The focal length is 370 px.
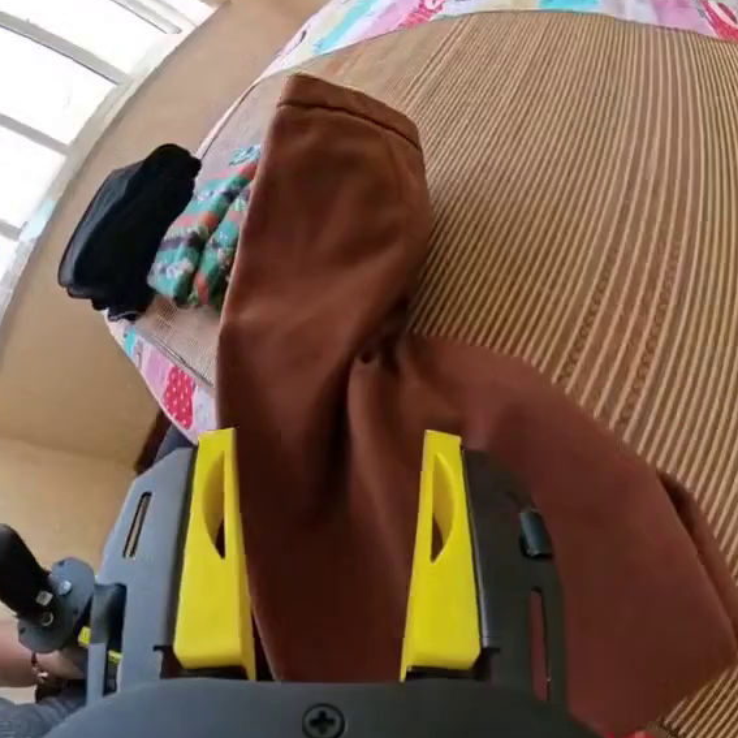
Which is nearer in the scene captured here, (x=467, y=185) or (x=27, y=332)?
(x=467, y=185)

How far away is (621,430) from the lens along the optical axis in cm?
18.3

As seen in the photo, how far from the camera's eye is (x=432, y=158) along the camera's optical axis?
34.2 centimetres

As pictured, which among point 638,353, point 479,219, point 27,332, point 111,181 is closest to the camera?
point 638,353

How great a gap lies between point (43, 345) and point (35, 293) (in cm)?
19.4

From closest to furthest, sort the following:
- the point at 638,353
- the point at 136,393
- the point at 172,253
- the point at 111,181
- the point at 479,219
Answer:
1. the point at 638,353
2. the point at 479,219
3. the point at 172,253
4. the point at 111,181
5. the point at 136,393

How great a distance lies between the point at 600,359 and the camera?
20.6 cm

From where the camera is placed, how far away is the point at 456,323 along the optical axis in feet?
0.846

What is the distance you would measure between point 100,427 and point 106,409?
8.5 centimetres

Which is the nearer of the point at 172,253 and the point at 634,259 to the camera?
the point at 634,259

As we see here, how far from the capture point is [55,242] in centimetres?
93.9

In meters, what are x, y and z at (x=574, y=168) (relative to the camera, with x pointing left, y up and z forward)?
(-0.171, 0.172, 0.264)

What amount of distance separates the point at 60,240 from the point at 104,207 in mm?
723

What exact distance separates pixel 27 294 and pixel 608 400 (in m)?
1.509

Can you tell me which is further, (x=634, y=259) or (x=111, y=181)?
(x=111, y=181)

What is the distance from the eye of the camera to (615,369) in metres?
0.200

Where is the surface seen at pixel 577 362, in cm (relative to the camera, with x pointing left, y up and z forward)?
(-12.9, 0.9, 21.2)

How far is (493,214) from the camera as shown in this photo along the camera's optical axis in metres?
0.283

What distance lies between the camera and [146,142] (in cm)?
104.2

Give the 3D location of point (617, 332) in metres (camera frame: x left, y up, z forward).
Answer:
(-0.157, 0.029, 0.207)

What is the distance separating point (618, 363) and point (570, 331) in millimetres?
37

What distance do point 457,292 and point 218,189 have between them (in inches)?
13.82

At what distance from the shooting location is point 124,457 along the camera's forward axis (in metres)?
1.349
